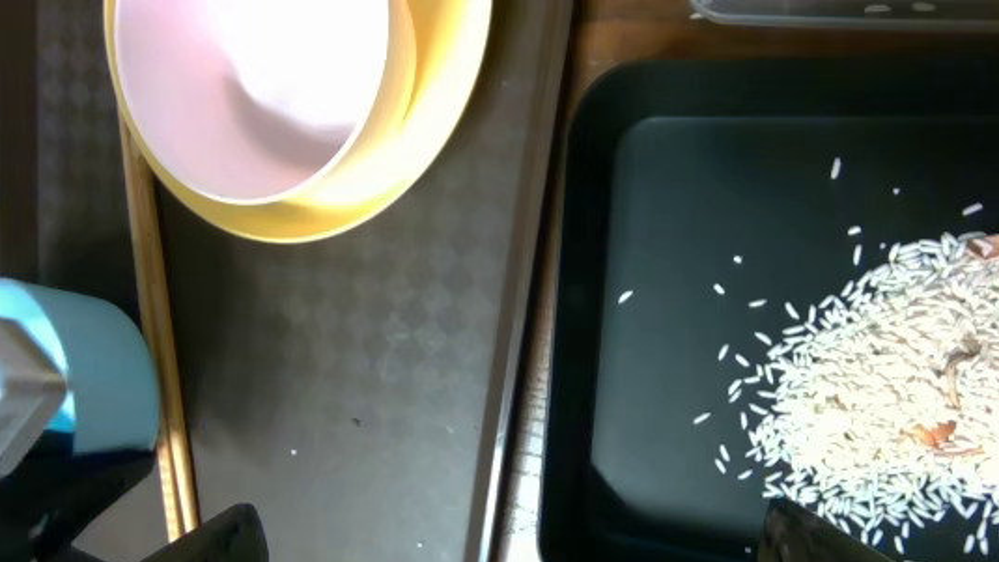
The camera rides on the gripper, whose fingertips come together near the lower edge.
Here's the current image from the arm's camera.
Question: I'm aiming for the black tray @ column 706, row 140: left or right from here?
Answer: Right, that's it.

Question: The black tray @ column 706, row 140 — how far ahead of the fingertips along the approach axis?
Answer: 15.3 cm in the pointing direction.

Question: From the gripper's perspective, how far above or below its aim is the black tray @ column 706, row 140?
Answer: Around 4.4 cm up, I think.

